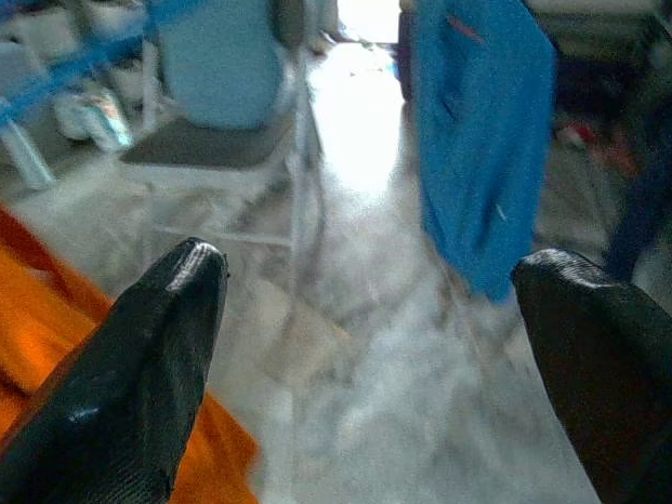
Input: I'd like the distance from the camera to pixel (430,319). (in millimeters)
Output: Its depth is about 1076 mm.
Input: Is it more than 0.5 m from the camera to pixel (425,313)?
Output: Yes.
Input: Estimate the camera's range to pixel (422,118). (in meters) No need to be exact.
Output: It's 0.88 m away.
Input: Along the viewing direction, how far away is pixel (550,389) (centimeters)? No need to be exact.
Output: About 9 cm from the camera.
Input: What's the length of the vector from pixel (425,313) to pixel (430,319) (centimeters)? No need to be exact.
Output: Estimated: 2 cm.
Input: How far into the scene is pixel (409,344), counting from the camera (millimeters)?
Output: Depth: 1023 mm.
